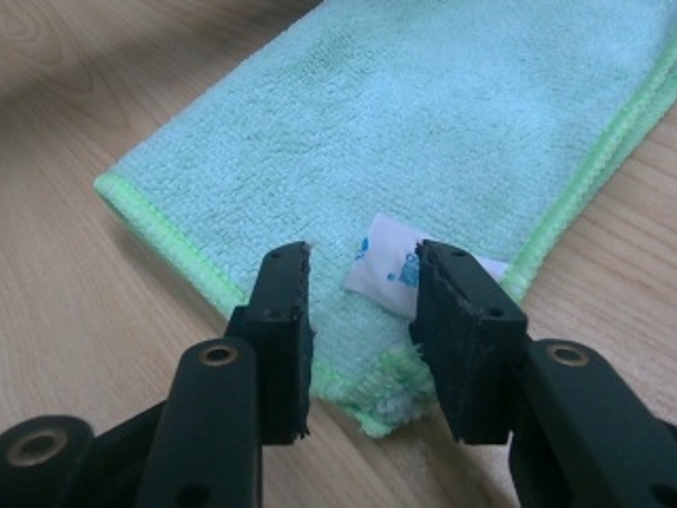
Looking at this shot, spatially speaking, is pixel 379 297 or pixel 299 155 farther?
pixel 299 155

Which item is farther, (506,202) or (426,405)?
(506,202)

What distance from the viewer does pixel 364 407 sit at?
8.9cm

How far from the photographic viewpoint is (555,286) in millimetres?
115

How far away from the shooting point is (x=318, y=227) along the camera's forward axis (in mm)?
116

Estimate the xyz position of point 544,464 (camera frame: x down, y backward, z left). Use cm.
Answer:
(2.8, -6.2, -2.8)

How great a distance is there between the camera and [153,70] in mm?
201

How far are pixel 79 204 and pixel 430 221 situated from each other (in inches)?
4.95

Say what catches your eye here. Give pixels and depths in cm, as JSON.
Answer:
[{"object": "white care label", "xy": [383, 278], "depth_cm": 10.0}, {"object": "cloth", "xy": [428, 117], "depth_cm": 13.8}]

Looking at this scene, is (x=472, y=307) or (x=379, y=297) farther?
(x=379, y=297)

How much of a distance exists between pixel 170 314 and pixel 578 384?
0.105 metres

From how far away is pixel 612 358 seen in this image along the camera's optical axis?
10.4 centimetres

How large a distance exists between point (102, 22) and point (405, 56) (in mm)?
174

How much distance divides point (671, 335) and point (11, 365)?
0.171m

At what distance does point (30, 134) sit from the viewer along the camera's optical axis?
7.53 inches

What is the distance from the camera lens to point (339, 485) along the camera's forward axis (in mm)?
98

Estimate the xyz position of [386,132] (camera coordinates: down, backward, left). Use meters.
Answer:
(-0.036, -0.137, -0.014)

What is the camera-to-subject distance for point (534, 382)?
0.064 metres
